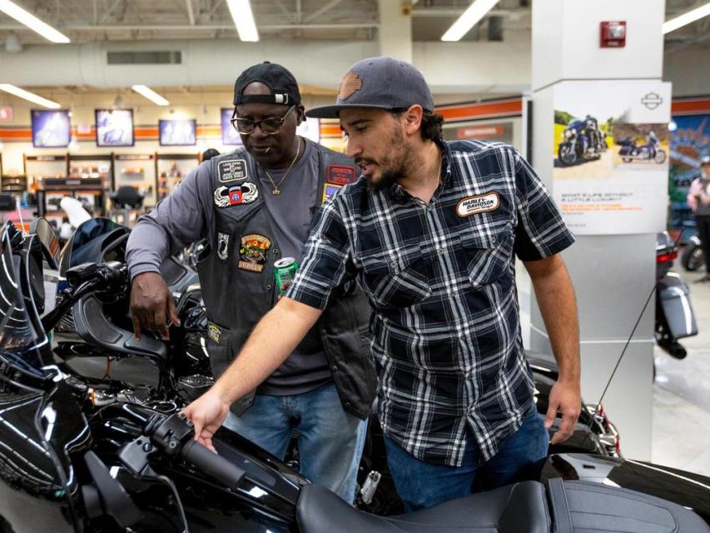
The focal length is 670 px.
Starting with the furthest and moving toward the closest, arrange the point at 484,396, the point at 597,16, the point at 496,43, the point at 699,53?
the point at 699,53
the point at 496,43
the point at 597,16
the point at 484,396

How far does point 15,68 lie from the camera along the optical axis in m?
11.4

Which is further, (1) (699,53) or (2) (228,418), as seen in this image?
(1) (699,53)

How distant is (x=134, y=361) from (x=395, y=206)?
123 centimetres

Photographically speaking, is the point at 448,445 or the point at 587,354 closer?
the point at 448,445

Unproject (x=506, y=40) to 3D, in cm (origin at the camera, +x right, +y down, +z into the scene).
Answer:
(271, -405, 1205)

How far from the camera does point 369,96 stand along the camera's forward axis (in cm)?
142

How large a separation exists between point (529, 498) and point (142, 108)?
58.9 feet

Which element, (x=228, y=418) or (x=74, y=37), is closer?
(x=228, y=418)

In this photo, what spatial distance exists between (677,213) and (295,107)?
15669mm

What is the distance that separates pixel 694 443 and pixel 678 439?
0.29ft

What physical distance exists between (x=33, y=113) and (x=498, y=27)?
32.7ft

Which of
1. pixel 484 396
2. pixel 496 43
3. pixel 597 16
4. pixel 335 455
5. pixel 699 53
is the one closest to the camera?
pixel 484 396

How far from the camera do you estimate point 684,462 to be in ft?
11.5

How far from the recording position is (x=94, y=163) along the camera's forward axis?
1701cm

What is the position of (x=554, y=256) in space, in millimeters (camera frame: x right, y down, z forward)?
(500, -24, 1686)

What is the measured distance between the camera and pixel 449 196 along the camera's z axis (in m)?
1.53

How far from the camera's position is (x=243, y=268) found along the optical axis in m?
1.84

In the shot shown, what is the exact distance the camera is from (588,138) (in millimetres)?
3254

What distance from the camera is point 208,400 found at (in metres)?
1.21

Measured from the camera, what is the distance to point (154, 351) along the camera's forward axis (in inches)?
81.6

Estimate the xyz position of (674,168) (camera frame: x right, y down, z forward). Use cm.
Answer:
(744, -228, 1573)

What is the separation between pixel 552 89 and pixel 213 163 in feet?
6.62
